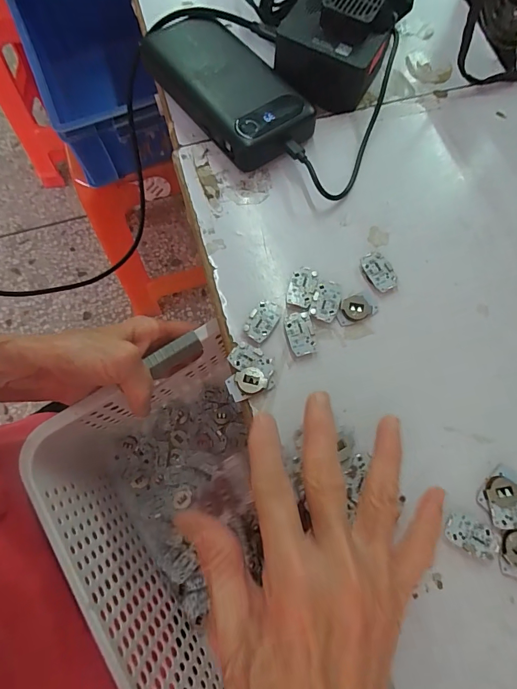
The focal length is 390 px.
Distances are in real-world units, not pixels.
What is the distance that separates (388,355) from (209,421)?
21.5 centimetres

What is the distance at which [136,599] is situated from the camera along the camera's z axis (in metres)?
0.324

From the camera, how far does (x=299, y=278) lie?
269mm

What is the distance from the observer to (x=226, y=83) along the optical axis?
301 millimetres

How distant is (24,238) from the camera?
48.26 inches

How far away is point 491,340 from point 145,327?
0.816 feet

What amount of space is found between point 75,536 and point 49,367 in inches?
5.14

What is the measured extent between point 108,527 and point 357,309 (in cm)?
28.4

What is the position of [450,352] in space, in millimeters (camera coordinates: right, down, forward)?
(128, 5, 260)

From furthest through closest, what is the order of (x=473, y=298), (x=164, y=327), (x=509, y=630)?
(x=164, y=327), (x=473, y=298), (x=509, y=630)

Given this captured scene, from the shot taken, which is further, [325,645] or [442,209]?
[442,209]

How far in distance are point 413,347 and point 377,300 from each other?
0.039 m

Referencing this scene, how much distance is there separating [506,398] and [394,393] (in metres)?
0.072

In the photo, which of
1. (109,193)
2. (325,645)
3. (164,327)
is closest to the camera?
(325,645)

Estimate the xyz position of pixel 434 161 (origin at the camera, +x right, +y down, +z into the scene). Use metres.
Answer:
(0.139, -0.145, 0.310)

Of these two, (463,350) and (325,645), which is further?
(463,350)

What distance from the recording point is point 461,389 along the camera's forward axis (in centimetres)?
25.4

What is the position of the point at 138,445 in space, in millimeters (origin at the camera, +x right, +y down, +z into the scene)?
(-124, 104, 403)

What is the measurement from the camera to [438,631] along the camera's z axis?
0.213 m

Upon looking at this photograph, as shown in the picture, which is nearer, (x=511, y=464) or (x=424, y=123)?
(x=511, y=464)

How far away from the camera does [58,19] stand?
734mm

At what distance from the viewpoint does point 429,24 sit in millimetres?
368

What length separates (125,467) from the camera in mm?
401
